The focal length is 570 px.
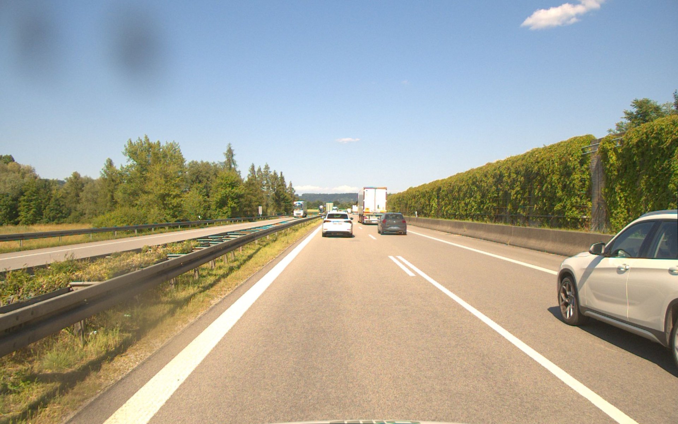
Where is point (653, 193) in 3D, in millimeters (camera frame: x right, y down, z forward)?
(10294, -492, 18991)

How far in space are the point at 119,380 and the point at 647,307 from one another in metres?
5.30

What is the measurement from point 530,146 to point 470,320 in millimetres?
24031

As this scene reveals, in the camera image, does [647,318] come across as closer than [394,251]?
Yes

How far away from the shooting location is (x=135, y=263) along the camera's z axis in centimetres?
826

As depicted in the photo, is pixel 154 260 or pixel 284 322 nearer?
pixel 284 322

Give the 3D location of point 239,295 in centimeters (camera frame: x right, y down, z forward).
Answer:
(-184, 145, 998)

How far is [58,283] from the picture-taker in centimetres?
611

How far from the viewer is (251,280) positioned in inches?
469

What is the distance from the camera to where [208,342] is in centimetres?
650

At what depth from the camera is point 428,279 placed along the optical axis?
41.0 ft

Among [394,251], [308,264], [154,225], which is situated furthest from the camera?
[154,225]

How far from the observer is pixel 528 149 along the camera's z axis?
3126cm

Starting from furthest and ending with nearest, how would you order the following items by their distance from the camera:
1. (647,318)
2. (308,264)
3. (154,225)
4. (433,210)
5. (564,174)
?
(433,210)
(154,225)
(564,174)
(308,264)
(647,318)

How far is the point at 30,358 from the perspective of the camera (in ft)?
18.7

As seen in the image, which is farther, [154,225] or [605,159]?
[154,225]

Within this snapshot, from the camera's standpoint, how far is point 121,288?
21.9 feet

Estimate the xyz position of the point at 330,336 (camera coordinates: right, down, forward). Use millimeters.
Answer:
(-170, 1468, 6838)

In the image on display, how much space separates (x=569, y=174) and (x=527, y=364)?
2149 centimetres

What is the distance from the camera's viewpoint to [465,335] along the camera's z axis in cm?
691

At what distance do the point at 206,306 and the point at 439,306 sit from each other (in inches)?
143

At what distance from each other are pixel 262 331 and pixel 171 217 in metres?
54.5

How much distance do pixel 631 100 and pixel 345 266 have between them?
64.9 meters
